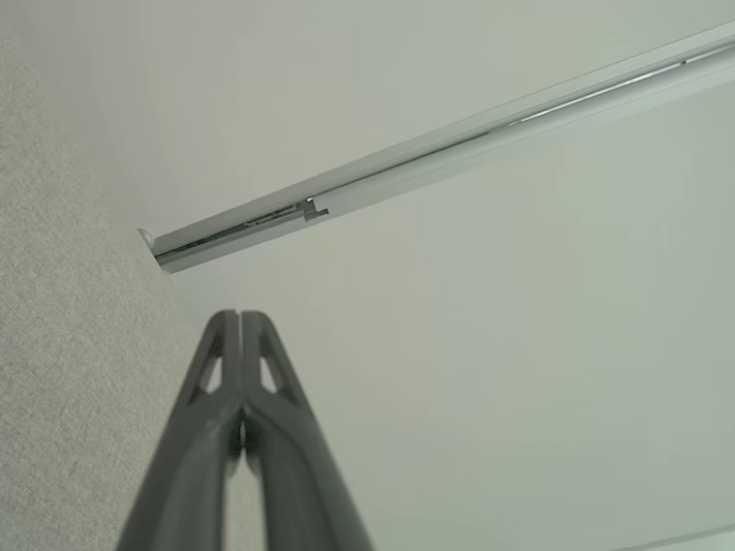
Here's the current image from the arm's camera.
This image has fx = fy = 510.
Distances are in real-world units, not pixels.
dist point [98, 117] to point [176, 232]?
About 19.5 cm
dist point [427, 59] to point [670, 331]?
About 57.9 cm
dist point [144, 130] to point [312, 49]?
About 24.5 cm
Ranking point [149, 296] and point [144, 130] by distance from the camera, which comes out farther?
Point [144, 130]
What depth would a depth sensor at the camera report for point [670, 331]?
About 89.8 cm
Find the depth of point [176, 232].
About 72.8 cm
